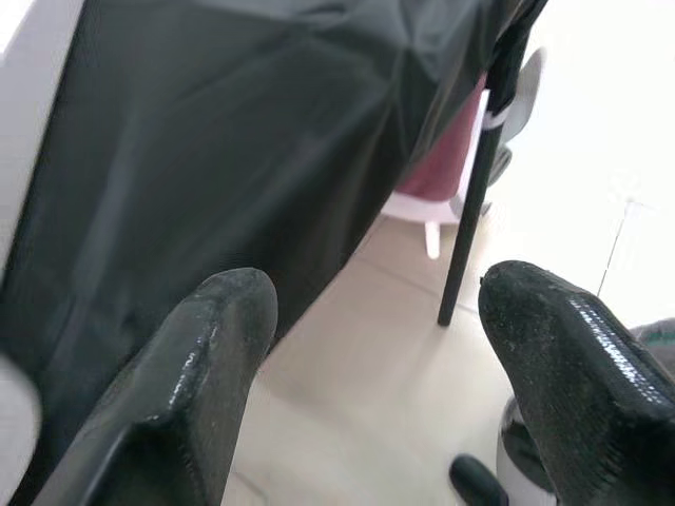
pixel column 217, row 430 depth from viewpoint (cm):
7
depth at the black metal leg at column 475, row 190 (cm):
65
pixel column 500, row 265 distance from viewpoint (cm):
10
